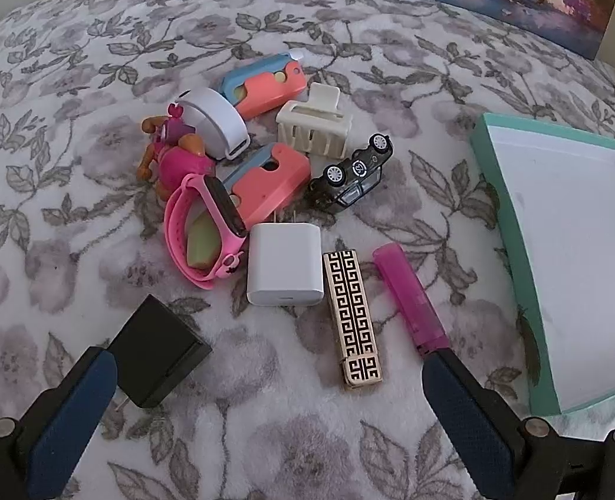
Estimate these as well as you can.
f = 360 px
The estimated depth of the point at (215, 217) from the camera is 0.19 m.
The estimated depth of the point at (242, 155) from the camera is 0.26 m.
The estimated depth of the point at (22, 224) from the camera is 0.22 m.
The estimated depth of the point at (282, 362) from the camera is 0.20 m.
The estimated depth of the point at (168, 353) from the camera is 0.17 m.
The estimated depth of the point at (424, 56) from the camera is 0.33 m.
